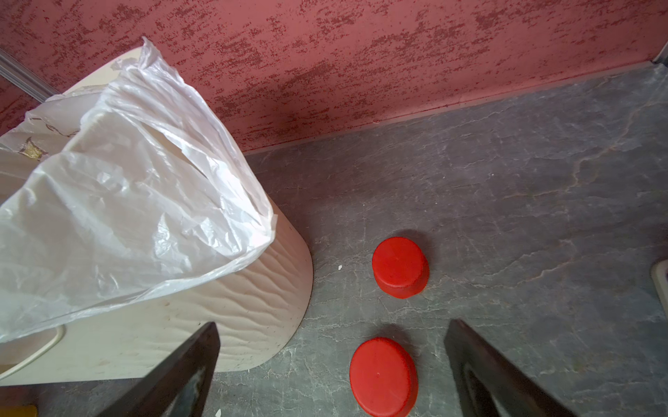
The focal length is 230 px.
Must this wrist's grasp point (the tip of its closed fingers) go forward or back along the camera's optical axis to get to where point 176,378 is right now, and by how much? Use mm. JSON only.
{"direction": "back", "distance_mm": 25}

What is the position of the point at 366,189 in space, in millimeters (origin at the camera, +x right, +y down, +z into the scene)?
(64, -23, 409)

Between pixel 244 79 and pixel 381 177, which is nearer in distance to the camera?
pixel 381 177

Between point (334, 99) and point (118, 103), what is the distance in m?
0.410

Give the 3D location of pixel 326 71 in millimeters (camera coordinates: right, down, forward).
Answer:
(-6, -231, 437)

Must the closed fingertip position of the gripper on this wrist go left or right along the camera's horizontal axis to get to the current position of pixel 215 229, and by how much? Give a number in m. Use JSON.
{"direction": "left", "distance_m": 0.074}

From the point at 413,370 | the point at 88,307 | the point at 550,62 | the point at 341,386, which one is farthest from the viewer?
the point at 550,62

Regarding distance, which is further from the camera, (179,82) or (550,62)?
(550,62)

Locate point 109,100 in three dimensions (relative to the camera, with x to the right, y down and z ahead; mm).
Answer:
(-113, -49, 120)

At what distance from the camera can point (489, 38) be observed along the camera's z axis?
358 millimetres

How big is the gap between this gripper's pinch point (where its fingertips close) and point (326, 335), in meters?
0.242

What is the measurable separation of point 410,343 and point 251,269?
0.198m

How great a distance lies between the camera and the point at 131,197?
12.4 cm

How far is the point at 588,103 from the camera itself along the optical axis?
1.095ft

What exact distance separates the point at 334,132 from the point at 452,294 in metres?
0.372

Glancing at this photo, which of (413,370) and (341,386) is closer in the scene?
(413,370)

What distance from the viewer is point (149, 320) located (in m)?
0.161

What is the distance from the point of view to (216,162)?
12.8 cm

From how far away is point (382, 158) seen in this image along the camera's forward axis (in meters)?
0.430

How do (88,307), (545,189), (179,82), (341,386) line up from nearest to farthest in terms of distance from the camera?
(88,307) < (179,82) < (341,386) < (545,189)

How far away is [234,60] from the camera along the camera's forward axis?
17.65 inches

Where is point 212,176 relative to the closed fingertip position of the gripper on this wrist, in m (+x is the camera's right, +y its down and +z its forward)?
(-0.067, -0.065, 0.036)

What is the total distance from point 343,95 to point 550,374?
1.541ft

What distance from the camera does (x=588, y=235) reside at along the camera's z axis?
258mm

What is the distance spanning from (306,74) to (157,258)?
410 millimetres

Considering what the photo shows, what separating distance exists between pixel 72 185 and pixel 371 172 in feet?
1.225

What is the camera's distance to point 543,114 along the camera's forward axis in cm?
35.1
